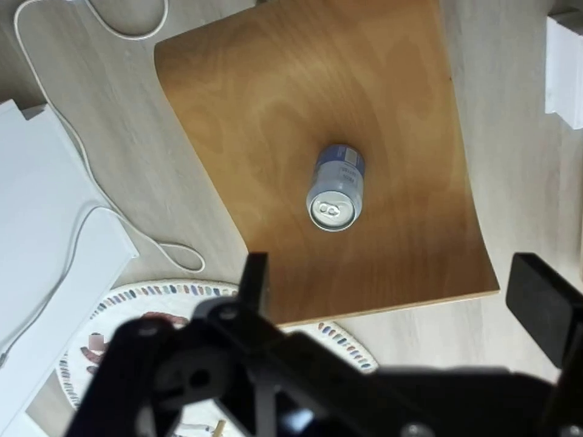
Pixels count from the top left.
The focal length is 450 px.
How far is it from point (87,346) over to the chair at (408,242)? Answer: 137.7 cm
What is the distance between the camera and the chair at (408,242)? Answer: 67.1 cm
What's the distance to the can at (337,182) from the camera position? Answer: 53.7 cm
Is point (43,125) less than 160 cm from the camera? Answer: Yep
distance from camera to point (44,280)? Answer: 112.3 cm
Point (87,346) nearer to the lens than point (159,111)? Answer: Nope
